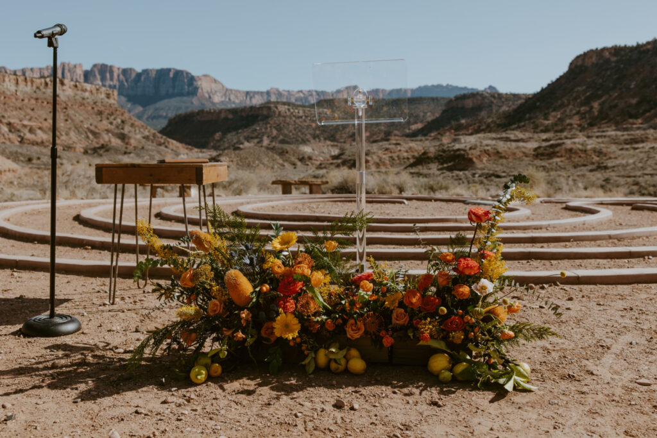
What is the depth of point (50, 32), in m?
3.449
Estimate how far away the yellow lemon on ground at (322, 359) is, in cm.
303.5
